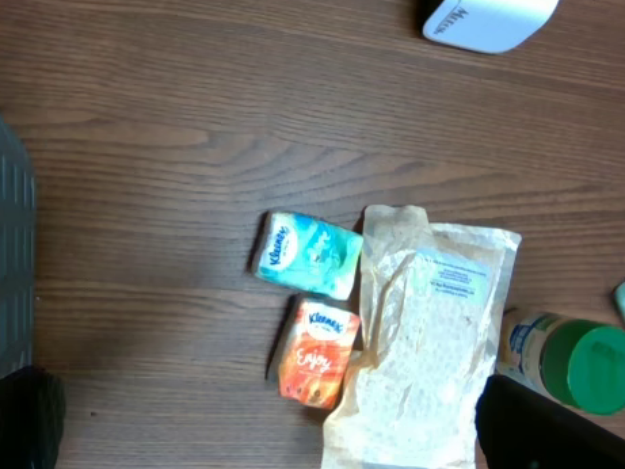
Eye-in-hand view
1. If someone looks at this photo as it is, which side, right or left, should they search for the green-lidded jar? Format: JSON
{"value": "right"}
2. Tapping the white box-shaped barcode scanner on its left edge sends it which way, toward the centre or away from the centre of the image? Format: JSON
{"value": "away from the centre"}
